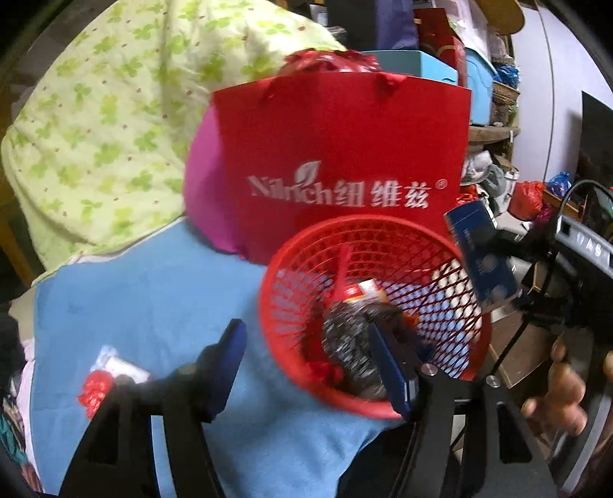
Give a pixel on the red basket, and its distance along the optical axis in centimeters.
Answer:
(291, 268), 27.0 centimeters

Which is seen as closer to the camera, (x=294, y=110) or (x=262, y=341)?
(x=294, y=110)

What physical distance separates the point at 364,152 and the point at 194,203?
1.366 feet

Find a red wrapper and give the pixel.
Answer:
(94,387)

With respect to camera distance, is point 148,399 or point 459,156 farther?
point 459,156

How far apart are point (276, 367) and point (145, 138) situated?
0.973 meters

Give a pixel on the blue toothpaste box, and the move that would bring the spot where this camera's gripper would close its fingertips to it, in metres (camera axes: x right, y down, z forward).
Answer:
(479, 253), offset (0.130, -0.042, 0.011)

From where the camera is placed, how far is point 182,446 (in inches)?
1.65

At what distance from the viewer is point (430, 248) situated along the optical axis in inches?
10.84

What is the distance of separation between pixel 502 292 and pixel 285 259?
0.211 m

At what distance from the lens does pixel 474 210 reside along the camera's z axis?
0.485 feet

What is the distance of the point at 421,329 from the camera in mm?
306

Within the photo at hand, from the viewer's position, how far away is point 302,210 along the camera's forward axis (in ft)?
1.068

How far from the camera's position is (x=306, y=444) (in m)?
0.214

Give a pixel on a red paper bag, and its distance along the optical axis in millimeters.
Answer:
[345, 153], 249 millimeters

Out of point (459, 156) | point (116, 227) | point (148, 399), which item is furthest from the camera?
point (116, 227)

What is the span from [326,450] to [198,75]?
3.039 feet

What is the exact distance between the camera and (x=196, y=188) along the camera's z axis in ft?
1.520

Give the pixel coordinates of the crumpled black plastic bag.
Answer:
[353,341]

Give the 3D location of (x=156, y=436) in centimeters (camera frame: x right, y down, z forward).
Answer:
(-20.8, 24.1, 20.8)

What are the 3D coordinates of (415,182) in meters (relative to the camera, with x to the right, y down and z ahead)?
(0.137, -0.100, 0.260)

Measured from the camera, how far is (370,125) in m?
0.220

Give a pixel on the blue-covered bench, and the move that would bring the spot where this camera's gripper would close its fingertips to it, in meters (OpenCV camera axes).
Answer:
(153, 291), offset (-0.331, 0.028, 0.302)
